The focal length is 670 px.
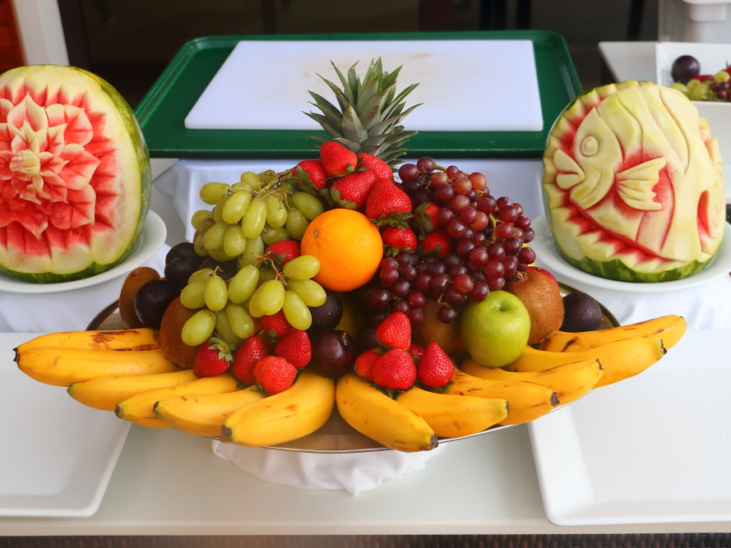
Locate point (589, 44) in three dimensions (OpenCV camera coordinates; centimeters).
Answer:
(133, -136, 399)

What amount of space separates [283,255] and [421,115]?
81cm

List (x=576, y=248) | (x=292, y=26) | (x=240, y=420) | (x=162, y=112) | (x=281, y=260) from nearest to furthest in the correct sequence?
1. (x=240, y=420)
2. (x=281, y=260)
3. (x=576, y=248)
4. (x=162, y=112)
5. (x=292, y=26)

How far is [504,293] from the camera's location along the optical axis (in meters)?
0.75

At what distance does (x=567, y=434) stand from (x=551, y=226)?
0.41 metres

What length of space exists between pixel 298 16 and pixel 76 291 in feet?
11.6

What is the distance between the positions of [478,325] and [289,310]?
20 centimetres

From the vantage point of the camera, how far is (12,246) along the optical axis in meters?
1.03

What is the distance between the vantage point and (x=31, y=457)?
2.49 feet

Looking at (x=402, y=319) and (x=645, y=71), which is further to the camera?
(x=645, y=71)

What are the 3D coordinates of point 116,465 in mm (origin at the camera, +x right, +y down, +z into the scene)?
(-286, 220, 764)

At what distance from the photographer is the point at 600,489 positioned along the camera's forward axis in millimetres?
703

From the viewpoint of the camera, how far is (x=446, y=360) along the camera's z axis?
69 centimetres

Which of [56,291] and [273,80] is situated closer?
[56,291]

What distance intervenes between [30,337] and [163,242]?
27 cm

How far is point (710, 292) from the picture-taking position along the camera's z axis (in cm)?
104

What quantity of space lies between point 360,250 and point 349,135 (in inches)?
9.6

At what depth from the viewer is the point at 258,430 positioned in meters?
0.60

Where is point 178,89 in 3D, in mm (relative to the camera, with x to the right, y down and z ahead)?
(-478, -471, 1706)

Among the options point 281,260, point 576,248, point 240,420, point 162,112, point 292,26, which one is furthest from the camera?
point 292,26

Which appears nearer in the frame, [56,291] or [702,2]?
[56,291]

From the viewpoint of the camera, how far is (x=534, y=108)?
144cm

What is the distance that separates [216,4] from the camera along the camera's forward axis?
431 cm
